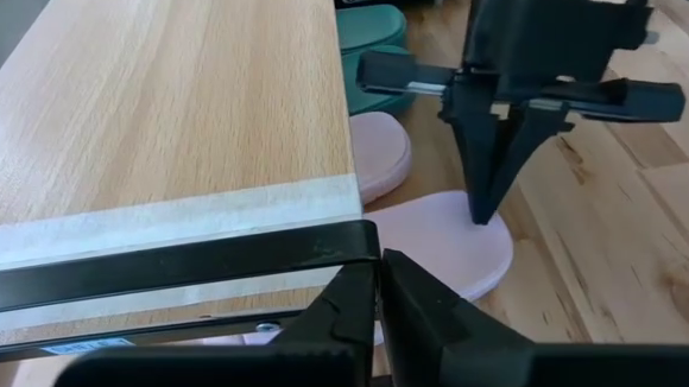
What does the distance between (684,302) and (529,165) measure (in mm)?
138

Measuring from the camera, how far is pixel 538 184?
306 millimetres

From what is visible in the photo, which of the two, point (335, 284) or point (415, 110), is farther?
point (415, 110)

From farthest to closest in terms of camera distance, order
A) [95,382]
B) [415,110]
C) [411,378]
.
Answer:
[415,110] → [411,378] → [95,382]

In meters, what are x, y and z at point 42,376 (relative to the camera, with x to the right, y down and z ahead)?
(-0.210, 0.128, 0.264)

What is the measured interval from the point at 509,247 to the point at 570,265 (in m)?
0.052

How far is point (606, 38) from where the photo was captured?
0.577 feet

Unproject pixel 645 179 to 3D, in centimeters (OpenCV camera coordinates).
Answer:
(23.5, -1.1, 29.4)

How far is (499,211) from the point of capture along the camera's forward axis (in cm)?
29.5

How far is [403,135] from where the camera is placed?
0.317m

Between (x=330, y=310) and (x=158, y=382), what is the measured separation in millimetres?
37

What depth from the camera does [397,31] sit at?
402 mm

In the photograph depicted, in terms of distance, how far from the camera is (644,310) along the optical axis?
0.237 m

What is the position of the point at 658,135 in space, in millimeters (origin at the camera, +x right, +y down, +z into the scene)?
(266, -49, 319)

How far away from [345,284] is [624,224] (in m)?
0.281

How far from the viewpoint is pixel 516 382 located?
1.55 inches

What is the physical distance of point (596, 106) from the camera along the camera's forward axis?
0.226 m

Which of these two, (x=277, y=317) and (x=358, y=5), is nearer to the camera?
(x=277, y=317)

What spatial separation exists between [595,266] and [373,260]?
0.234 meters

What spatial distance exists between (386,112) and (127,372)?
34.0 cm

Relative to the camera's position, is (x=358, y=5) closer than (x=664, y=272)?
No

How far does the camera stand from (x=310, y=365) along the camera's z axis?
1.35 inches

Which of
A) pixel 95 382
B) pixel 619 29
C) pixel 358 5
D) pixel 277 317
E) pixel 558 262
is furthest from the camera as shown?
pixel 358 5
